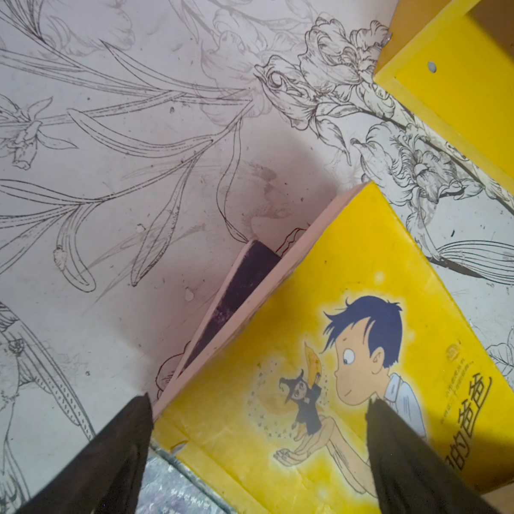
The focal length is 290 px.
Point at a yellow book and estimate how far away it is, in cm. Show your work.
Pixel: (349, 329)
Edge pixels: (207, 482), (462, 314)
Size in pixels = sqrt((462 - 207)^2 + (482 - 314)^2) = 305 px
Physical size ≈ 15.2 cm
Distance = focal length * physical size / size in pixels = 290 * 15.2 / 305 = 14.5 cm
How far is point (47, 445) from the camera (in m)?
0.14
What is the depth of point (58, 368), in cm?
14.3
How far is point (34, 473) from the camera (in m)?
0.14
